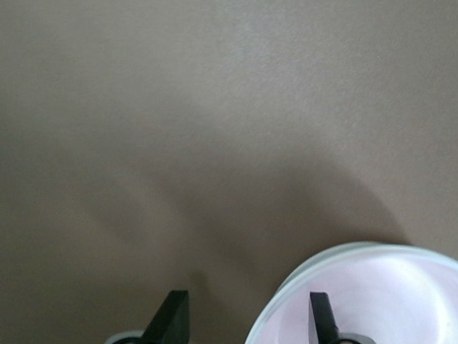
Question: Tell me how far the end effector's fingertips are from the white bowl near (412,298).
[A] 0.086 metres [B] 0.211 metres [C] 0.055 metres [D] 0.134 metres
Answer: [A] 0.086 metres

